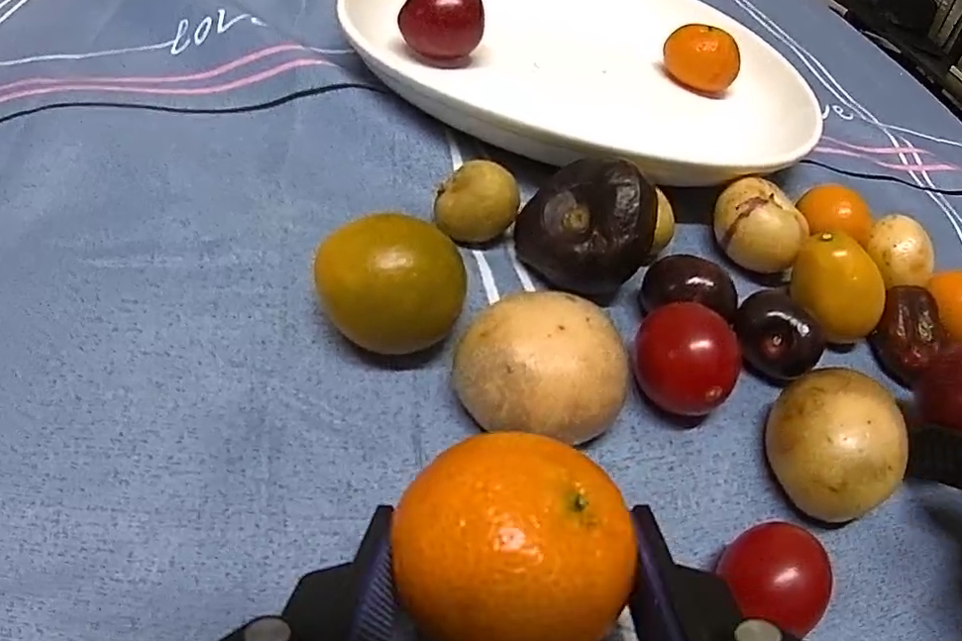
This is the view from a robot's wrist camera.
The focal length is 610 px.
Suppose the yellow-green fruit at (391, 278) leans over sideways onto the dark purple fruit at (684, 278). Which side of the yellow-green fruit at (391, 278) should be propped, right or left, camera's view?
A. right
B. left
A
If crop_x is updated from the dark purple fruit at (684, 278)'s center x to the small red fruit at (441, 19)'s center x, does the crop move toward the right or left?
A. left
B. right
A
